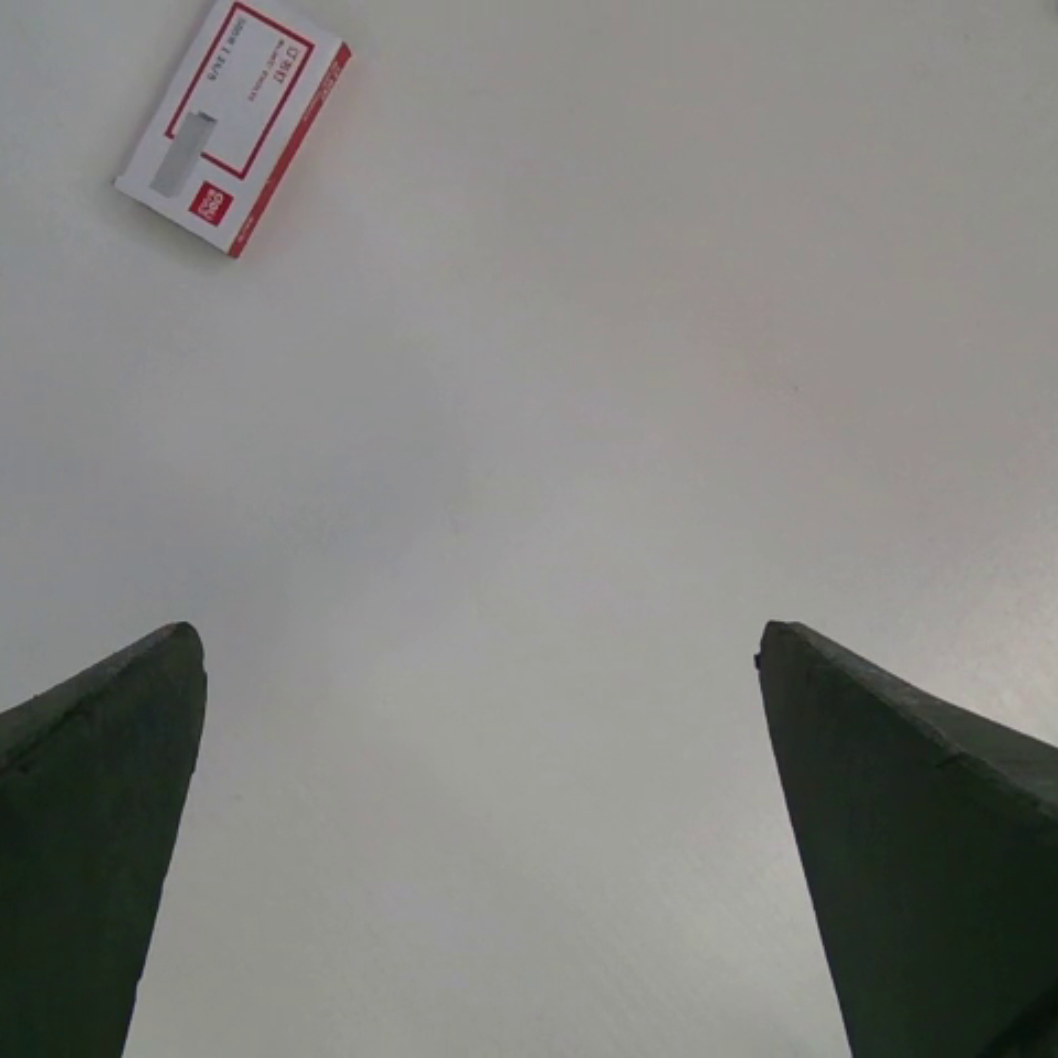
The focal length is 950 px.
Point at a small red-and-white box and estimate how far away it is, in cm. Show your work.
Pixel: (263, 65)
Endpoints: (173, 84), (294, 151)
Size in the image = √((294 − 173)² + (151 − 84)²) = 138 px
True size ≈ 4.1 cm
Depth = focal length × true size / size in the image = 950 × 4.1 / 138 = 28.2 cm
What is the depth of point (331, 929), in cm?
28.8
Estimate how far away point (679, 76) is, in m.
0.27
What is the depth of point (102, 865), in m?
0.11
